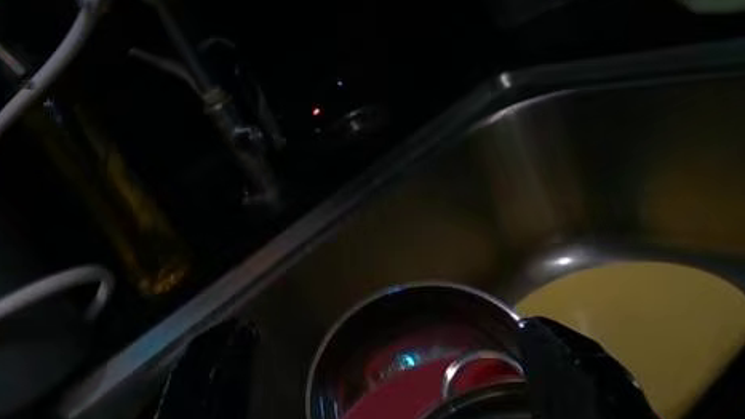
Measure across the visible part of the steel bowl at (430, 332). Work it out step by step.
Real size: about 14.8 cm
Opposite edges: (306, 392), (499, 300)
Size in the image = sqrt((499 - 306)^2 + (392 - 300)^2) = 214 px
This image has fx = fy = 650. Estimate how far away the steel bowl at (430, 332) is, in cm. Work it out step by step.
Depth = focal length * real size / size in the image = 650 * 14.8 / 214 = 45.0 cm
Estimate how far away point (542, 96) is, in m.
0.573
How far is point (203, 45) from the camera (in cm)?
54.0
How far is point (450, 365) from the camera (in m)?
0.380
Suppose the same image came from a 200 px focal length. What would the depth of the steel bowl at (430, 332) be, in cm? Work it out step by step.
Depth = focal length * real size / size in the image = 200 * 14.8 / 214 = 13.8 cm
